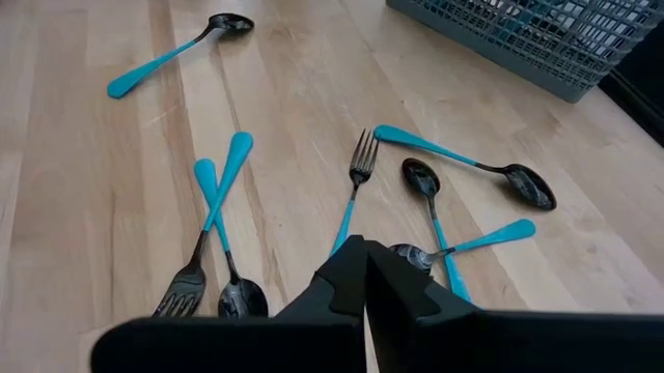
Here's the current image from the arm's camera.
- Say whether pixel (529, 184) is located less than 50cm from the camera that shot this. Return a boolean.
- True
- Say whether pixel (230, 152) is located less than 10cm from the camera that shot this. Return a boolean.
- False
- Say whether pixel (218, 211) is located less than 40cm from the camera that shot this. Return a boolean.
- True
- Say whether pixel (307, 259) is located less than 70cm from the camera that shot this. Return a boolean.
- True
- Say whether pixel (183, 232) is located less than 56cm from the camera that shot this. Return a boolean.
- True
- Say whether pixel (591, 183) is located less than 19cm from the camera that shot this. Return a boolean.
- False
